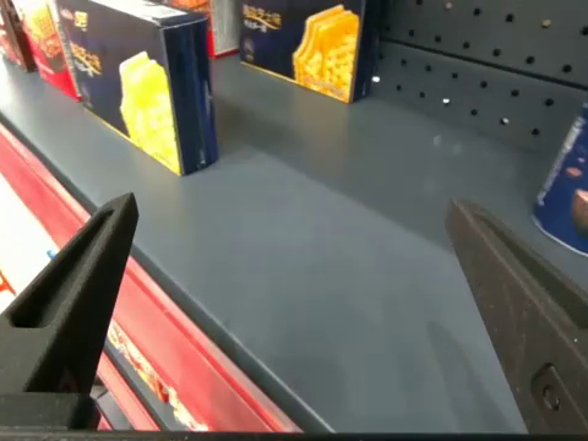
Query: Which one is closer up, the point at (512, 112) or the dark blue wafer box seen at (163, 98)?
Result: the dark blue wafer box seen at (163, 98)
Query: how far is the dark blue wafer box seen at (163, 98) from the point at (277, 145) in real life
A rough figure will do.
Result: 106mm
Query: Is the point at (114, 110) more than 400mm from where the picture was taken? Return a boolean.
Result: false
Query: Give me the range from the camera to the point at (424, 210). A rough figure will do.
Result: 275mm
Query: camera to the point at (364, 358) distance pls
A rough figure will do.
Result: 193mm
Query: closer one? the point at (277, 145) / the point at (226, 398)
Result: the point at (226, 398)
Query: Any idea how far the point at (226, 398) is from the point at (424, 210)? A rough figure will do.
Result: 175mm
Query: What distance is the point at (14, 130) from the camera at? A rough figure will do.
Result: 330mm
